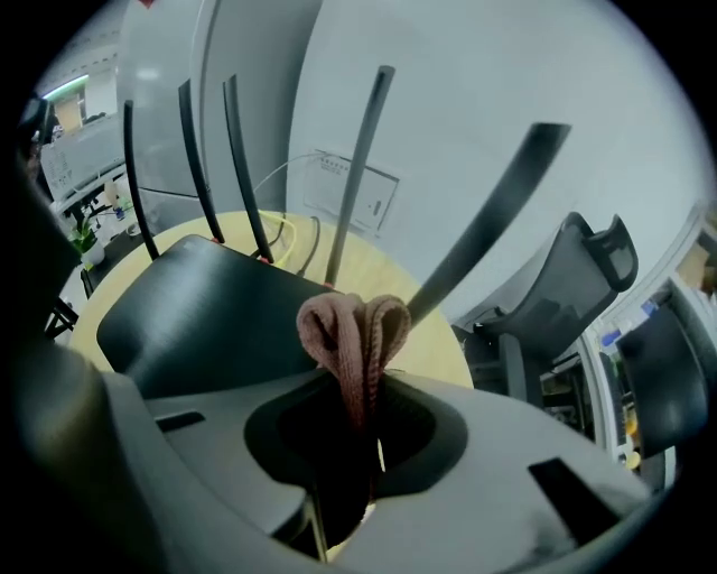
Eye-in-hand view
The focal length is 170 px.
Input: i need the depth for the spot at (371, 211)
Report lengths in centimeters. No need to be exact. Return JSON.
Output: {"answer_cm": 50}
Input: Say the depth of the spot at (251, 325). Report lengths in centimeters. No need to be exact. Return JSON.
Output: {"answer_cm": 12}
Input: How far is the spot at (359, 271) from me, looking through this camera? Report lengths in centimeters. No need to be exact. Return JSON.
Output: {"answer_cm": 26}
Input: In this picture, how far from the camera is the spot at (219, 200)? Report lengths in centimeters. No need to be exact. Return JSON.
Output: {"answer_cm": 41}
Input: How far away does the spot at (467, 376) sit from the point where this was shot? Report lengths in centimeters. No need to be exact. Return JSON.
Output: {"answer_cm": 19}
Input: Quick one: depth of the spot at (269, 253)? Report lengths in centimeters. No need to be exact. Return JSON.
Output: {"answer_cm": 18}
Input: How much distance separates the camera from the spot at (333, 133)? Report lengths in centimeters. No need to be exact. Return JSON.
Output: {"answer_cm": 40}
